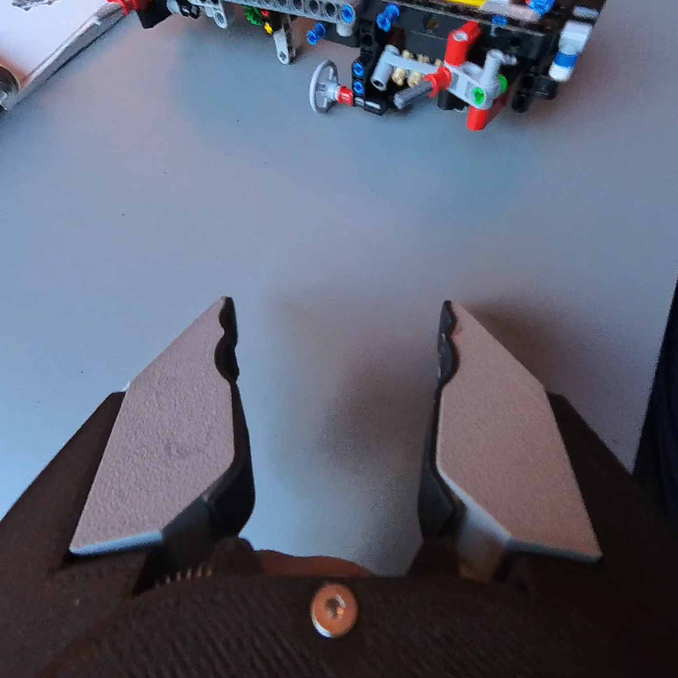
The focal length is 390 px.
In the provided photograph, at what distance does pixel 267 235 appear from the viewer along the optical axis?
0.189 meters

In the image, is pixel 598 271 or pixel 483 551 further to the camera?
pixel 598 271

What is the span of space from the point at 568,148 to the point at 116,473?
221mm

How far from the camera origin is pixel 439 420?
0.083 m

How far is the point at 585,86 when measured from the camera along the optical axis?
195 millimetres

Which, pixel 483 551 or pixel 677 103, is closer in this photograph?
pixel 483 551

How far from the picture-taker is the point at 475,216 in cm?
18.0

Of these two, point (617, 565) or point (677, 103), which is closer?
point (617, 565)

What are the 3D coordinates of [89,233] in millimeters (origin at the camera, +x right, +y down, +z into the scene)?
(-127, -55, 201)

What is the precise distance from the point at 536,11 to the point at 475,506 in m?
0.171

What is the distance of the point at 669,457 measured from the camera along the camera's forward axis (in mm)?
212

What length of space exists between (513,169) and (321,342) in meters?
0.123

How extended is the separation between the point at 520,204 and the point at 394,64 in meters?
0.082

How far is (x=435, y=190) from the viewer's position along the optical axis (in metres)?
0.187

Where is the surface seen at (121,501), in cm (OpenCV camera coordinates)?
(-3.7, 2.7, 6.7)

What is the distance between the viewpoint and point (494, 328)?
0.532ft

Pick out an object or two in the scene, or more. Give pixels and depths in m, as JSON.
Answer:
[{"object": "brick-built chassis", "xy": [378, 5], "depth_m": 0.154}]

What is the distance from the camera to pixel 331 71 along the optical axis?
199 mm
